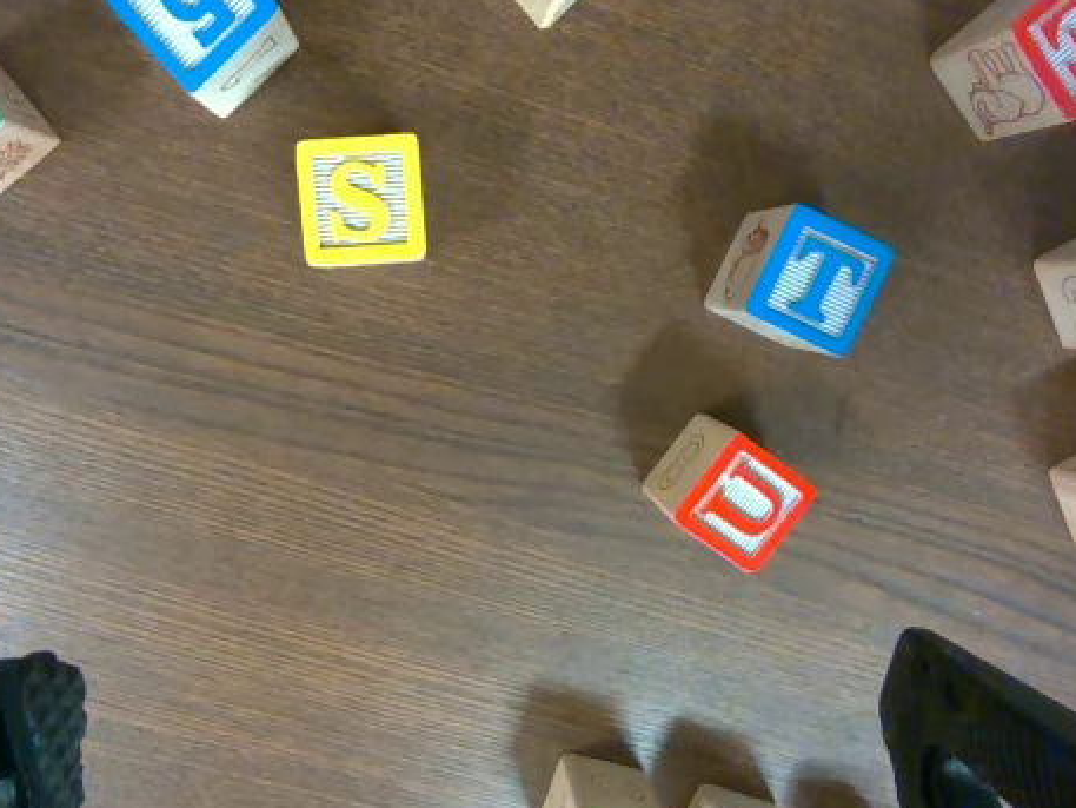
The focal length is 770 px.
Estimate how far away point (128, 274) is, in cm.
21.9
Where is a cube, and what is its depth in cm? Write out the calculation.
Position in the image: (801, 276)
Edge pixels: (733, 245), (868, 313)
Span in pixels = sqrt((868 - 733)^2 + (313 - 245)^2) = 151 px
Real span ≈ 4.0 cm
Distance = focal length * real span / span in pixels = 770 * 4.0 / 151 = 20.4 cm
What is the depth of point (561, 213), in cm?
22.0
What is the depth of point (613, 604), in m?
0.244
